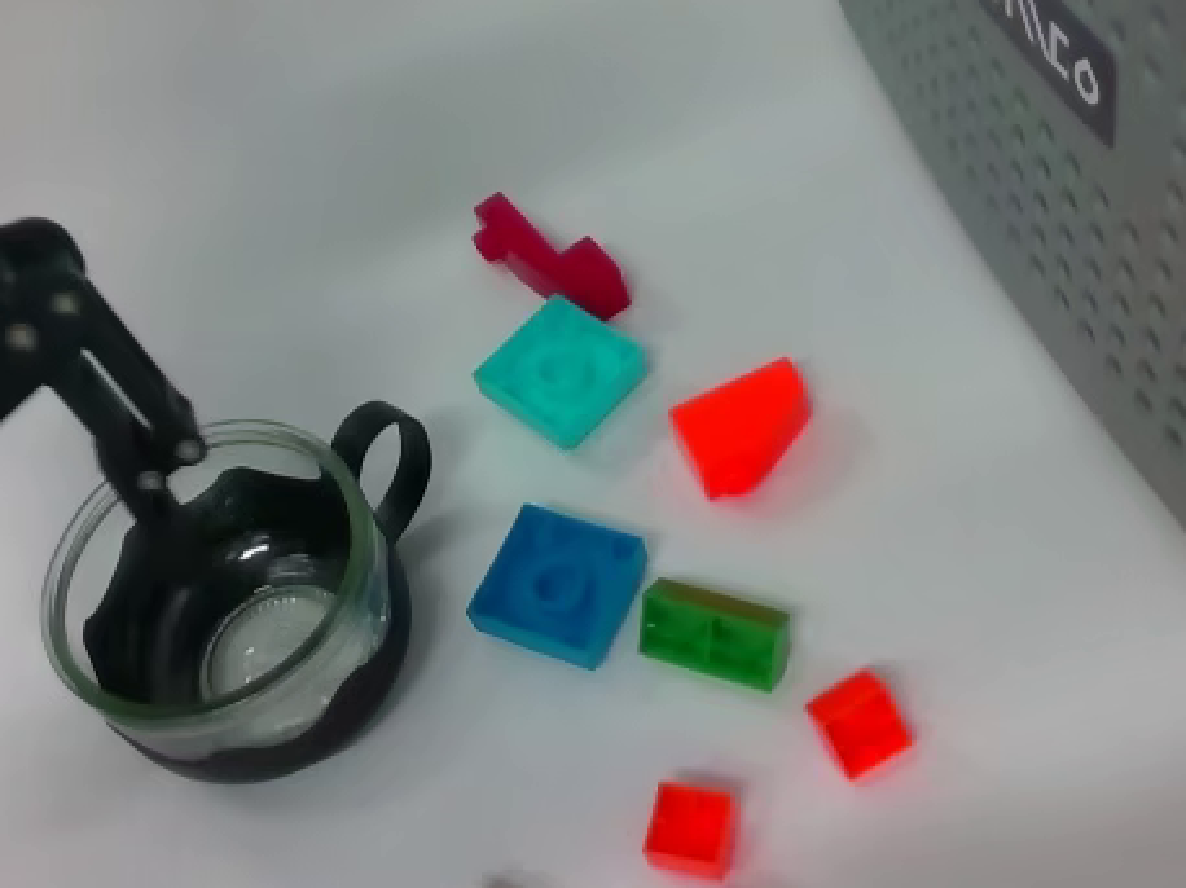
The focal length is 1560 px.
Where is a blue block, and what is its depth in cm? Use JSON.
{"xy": [560, 588], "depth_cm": 35.8}
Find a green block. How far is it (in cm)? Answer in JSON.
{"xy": [721, 635], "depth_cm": 34.1}
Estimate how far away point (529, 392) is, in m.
0.392
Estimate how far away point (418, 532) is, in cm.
38.8
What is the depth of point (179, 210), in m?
0.477
